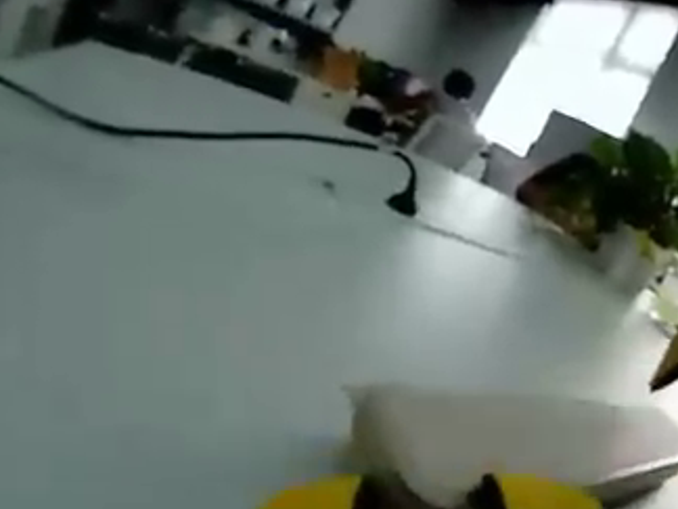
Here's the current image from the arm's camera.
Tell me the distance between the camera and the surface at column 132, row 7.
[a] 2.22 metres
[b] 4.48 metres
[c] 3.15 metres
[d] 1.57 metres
[c]

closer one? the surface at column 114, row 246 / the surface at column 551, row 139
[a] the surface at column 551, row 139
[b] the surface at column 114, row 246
[b]

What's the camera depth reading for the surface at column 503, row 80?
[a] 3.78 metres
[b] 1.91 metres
[a]

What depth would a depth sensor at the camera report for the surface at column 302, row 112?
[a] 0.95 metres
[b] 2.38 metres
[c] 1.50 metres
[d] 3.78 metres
[a]

